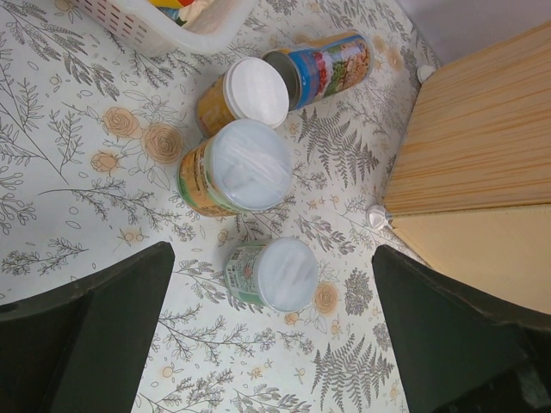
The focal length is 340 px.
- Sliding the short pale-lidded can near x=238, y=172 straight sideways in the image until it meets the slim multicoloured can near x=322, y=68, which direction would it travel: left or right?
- right
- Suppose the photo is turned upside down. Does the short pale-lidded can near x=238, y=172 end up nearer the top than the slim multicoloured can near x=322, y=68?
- yes
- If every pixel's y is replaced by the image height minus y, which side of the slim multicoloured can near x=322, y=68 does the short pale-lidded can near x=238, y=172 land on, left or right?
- left
